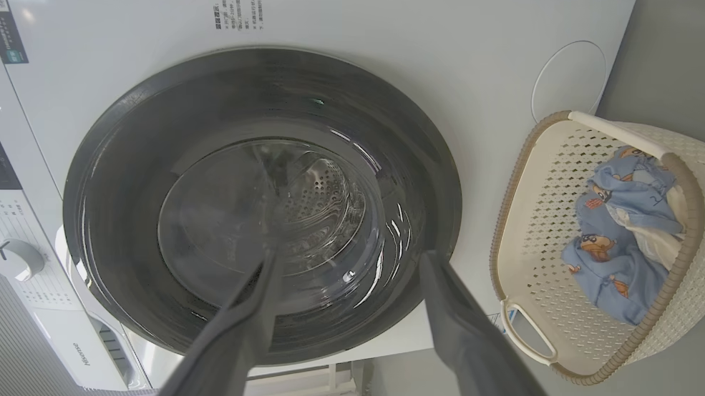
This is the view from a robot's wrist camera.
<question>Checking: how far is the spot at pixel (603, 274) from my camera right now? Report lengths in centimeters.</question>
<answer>42</answer>
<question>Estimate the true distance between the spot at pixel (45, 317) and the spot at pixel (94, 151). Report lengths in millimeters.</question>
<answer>323</answer>
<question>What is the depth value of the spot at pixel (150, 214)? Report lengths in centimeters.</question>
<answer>41</answer>
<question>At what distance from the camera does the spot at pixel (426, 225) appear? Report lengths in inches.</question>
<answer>19</answer>
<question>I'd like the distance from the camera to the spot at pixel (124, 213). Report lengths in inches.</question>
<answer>15</answer>
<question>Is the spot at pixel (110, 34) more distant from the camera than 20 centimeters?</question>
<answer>Yes</answer>
